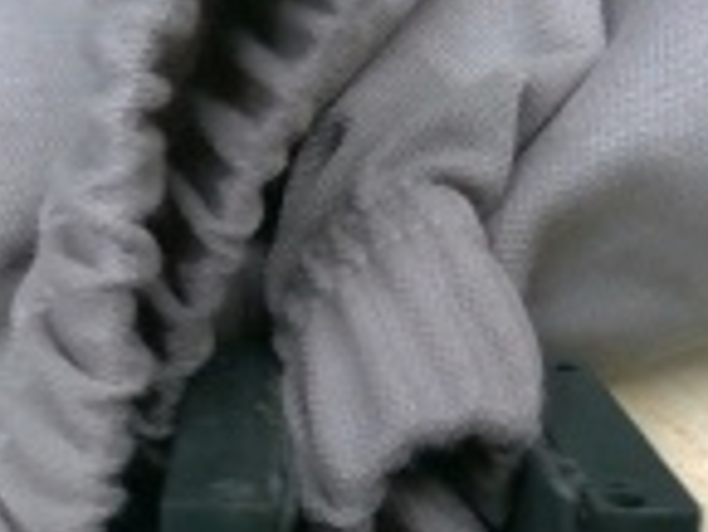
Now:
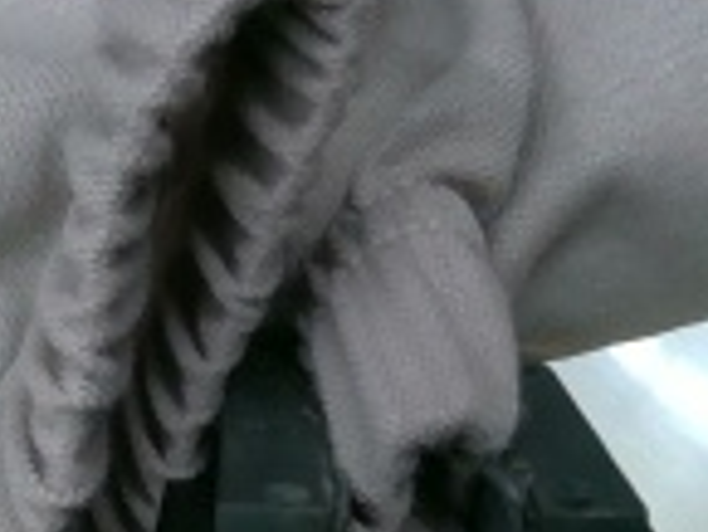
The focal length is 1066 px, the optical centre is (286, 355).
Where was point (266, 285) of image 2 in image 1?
moved
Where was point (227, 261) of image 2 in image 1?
moved
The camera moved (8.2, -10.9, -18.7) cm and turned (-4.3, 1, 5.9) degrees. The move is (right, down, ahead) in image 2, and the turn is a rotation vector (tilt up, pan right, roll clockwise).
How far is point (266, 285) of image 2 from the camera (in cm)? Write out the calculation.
Match in image 1: it moved, so can't triangulate
Estimated depth ~ 9.1 cm
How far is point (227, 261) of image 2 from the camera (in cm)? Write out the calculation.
Match in image 1: it moved, so can't triangulate
Estimated depth ~ 9.1 cm
